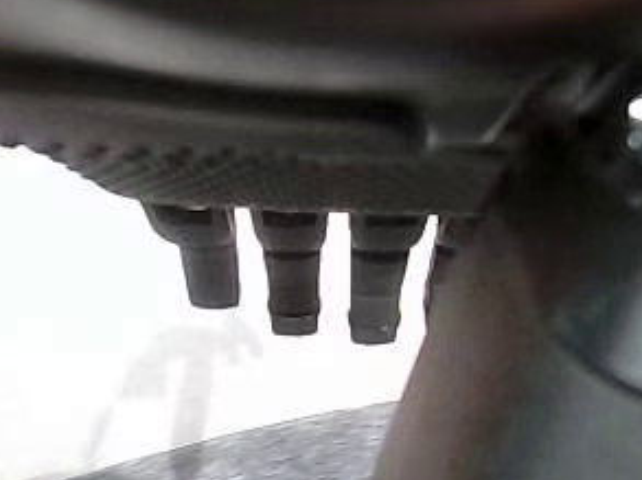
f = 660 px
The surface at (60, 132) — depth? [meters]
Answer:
0.067 meters.
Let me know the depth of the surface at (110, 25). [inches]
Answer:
2.2 inches.
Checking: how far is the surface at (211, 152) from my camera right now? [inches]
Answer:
2.7 inches.
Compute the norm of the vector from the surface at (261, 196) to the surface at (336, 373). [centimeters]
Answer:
58.1 centimeters.
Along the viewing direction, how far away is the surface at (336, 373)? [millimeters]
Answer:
644 millimeters.
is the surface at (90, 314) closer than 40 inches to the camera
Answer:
Yes.
